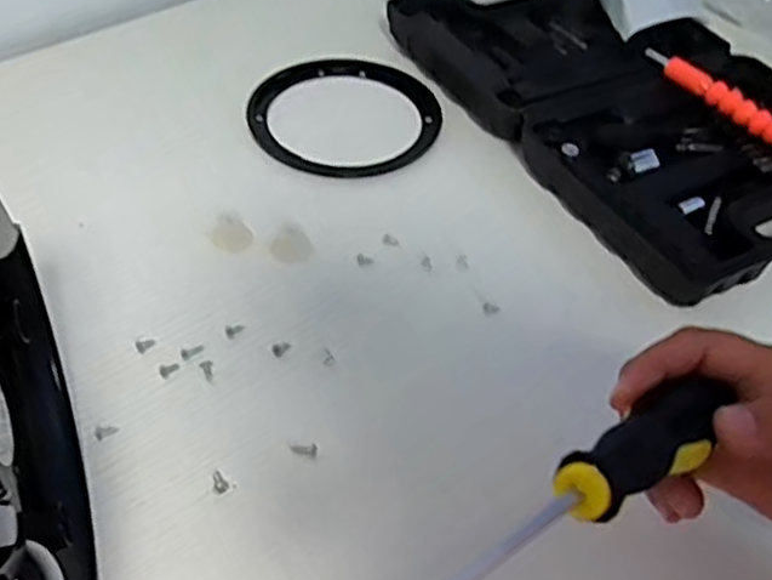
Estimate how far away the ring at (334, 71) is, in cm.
55.5
